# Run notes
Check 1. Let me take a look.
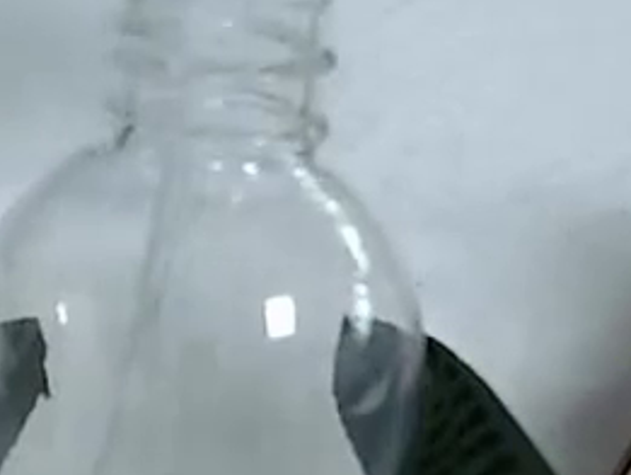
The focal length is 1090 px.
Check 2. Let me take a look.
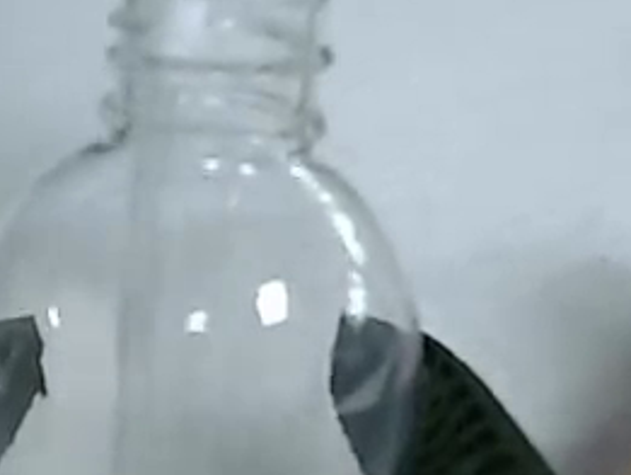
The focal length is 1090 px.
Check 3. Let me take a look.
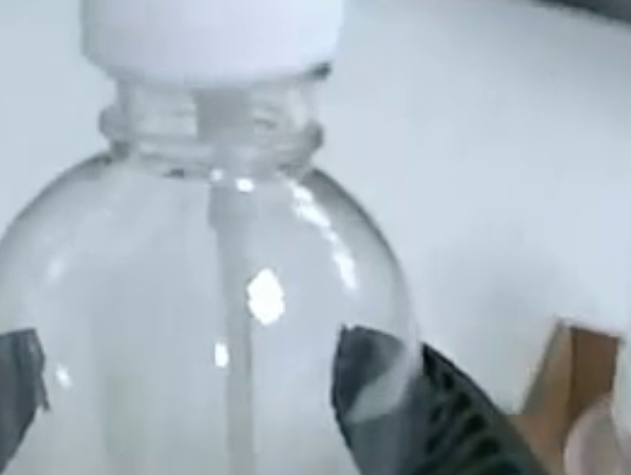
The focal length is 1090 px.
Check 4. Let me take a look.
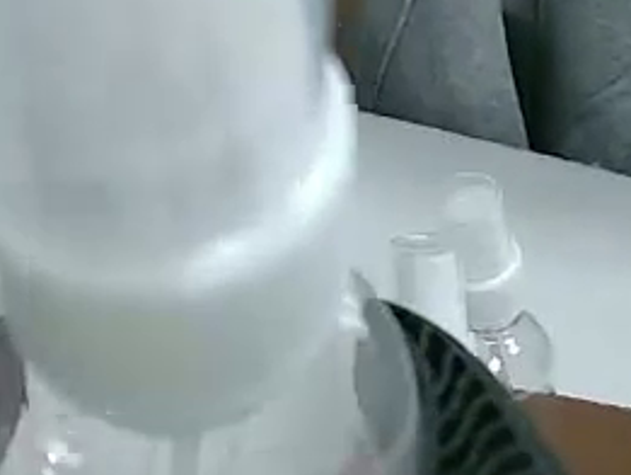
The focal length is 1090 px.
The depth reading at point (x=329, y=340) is 4 in.
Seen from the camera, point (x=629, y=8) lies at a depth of 19 in.
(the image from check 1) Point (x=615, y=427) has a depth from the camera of 11 in.
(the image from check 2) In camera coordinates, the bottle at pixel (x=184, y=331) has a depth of 4 in.
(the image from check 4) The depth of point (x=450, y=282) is 10 in.
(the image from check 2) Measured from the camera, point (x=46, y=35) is 16 in away.
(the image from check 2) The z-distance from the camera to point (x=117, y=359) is 4 in.
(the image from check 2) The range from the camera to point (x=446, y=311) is 12 in.
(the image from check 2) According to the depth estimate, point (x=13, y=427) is 4 in from the camera.
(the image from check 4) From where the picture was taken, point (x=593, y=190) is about 20 in away.
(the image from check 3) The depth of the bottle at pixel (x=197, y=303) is 4 in.
